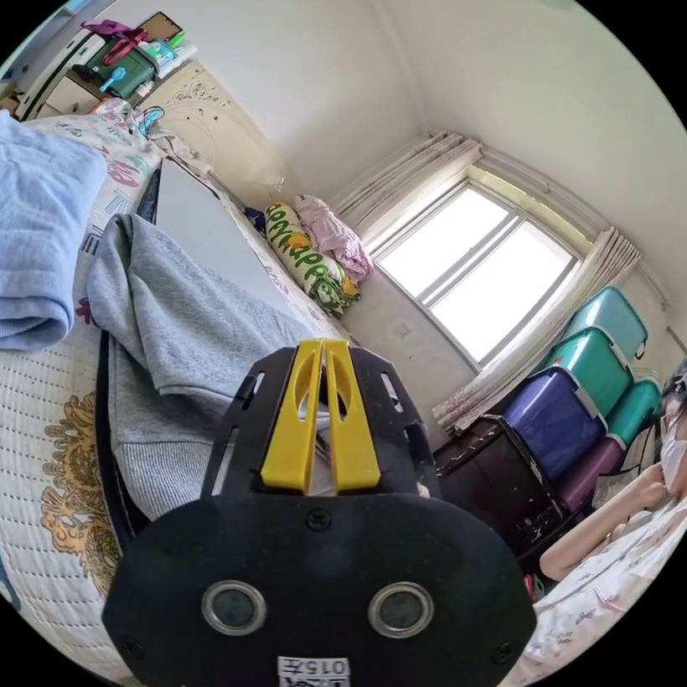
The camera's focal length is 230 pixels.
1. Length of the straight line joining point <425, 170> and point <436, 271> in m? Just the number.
1.26
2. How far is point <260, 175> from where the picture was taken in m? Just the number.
2.01
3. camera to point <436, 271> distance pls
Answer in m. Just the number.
2.33
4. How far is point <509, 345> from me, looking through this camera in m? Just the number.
1.83
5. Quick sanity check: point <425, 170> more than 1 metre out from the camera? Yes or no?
Yes
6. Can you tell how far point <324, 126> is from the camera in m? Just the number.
1.95
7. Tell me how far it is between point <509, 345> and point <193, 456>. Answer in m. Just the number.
2.34
